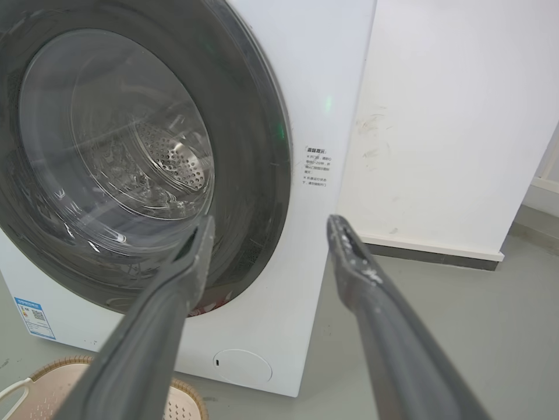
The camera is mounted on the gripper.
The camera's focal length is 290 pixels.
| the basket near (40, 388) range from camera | 44.0 centimetres |
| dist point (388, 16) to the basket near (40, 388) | 112.4 centimetres |
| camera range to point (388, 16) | 77.8 centimetres |
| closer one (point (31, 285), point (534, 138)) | point (31, 285) |
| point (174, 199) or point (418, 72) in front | point (174, 199) |
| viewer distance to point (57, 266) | 44.6 centimetres |
